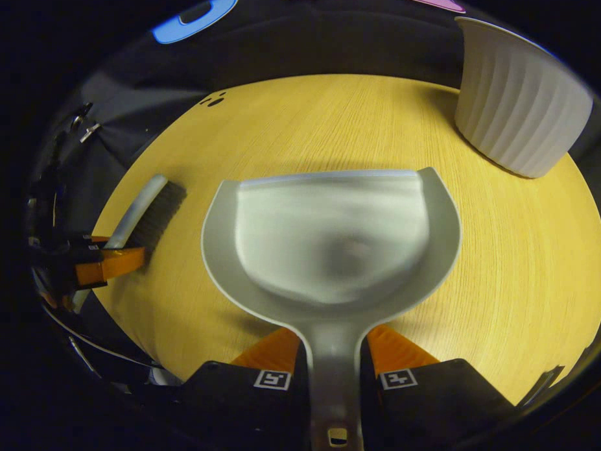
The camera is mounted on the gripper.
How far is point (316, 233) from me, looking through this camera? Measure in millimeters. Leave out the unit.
174
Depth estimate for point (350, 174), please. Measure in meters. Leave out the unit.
0.18
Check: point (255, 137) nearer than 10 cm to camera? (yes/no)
No
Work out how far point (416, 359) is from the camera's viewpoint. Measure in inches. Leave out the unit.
3
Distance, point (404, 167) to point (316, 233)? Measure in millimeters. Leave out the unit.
139
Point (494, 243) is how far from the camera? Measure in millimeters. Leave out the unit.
136
